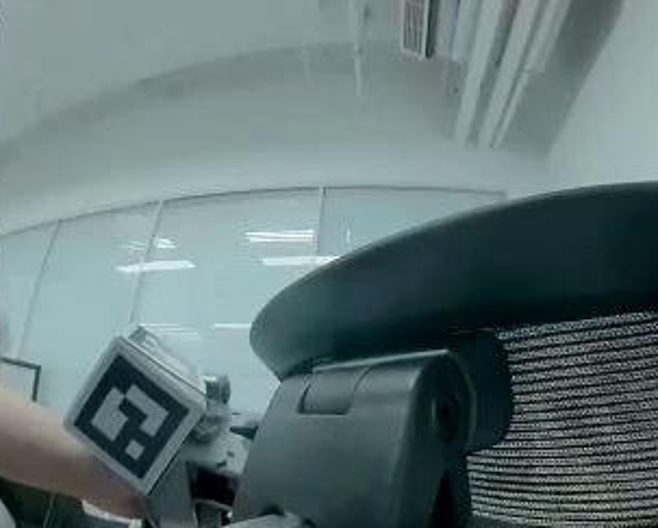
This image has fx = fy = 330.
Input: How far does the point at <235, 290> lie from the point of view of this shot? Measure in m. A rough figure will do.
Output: ~1.8 m
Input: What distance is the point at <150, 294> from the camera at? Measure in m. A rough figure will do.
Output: ~1.9 m
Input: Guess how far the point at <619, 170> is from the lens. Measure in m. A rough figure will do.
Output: ~1.1 m
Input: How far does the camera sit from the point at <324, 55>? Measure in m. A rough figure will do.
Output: ~2.3 m
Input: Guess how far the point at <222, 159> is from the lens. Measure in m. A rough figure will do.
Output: ~2.2 m
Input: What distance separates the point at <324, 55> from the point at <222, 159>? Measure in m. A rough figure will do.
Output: ~1.0 m
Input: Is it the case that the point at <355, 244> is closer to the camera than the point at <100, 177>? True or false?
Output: true
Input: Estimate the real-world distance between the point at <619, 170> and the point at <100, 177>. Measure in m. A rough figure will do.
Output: ~3.3 m
